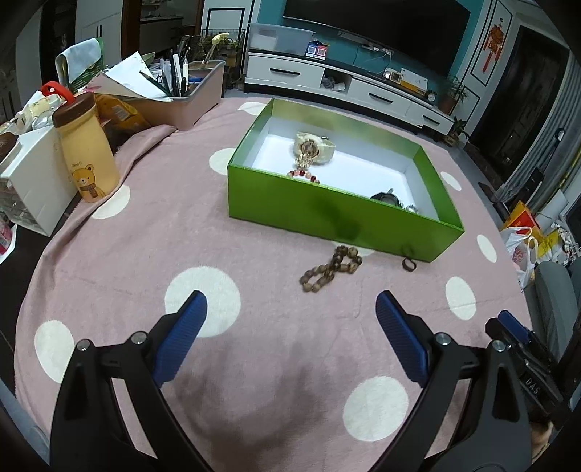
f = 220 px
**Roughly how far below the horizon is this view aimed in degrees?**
roughly 53 deg

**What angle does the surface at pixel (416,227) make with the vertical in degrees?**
roughly 0 deg

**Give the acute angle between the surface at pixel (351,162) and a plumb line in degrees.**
roughly 88 deg

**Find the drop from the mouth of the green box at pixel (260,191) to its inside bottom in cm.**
roughly 7.0 cm

